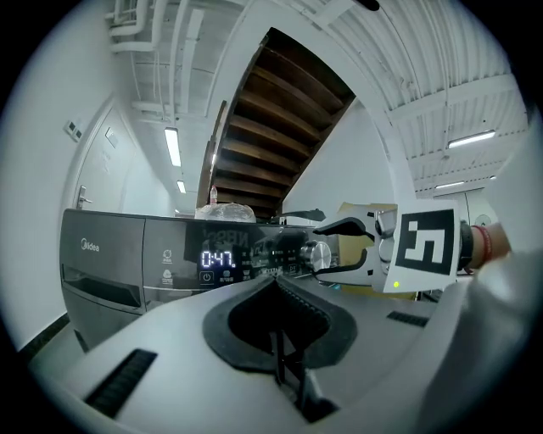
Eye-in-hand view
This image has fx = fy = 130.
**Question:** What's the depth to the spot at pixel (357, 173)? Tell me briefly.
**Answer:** Maybe 128 cm.

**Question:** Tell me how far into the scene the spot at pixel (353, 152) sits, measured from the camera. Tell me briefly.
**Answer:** 131 cm or so.

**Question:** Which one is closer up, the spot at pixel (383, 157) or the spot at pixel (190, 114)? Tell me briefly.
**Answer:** The spot at pixel (383, 157), I think.

